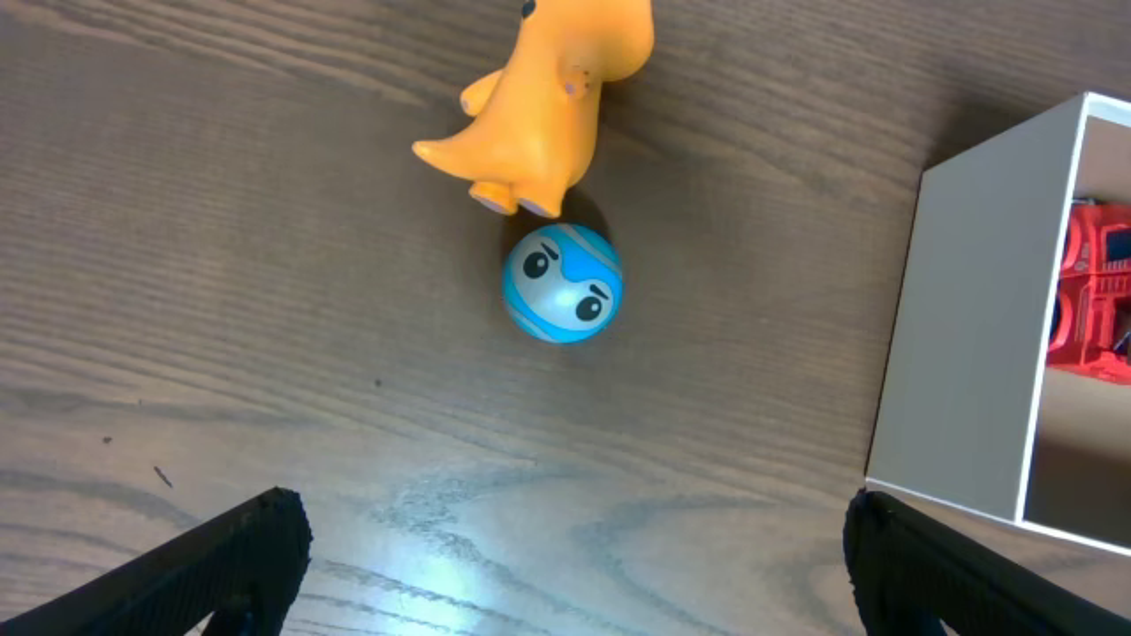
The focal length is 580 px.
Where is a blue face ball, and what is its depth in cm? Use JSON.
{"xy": [562, 285], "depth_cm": 25.6}
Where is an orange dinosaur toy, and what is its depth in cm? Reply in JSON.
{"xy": [520, 151], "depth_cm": 26.3}
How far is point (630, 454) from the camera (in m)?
0.312
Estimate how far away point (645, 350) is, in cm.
31.7
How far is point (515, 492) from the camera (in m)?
0.305
